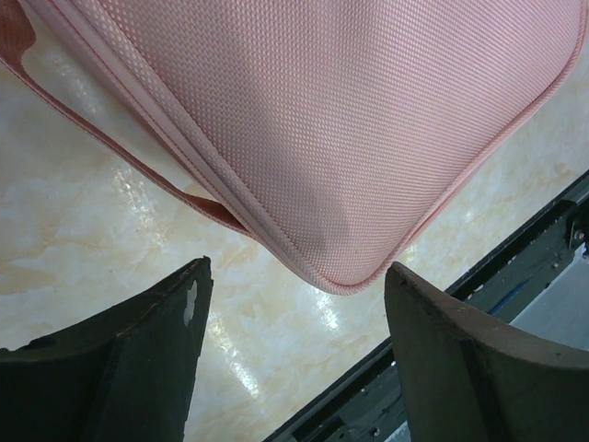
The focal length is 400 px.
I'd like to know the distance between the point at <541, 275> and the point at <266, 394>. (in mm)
around 441 mm
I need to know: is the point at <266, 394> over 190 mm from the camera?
yes
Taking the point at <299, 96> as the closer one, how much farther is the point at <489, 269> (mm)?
around 345 mm
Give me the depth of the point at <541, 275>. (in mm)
around 559 mm
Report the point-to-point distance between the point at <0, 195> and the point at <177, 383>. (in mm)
around 136 mm
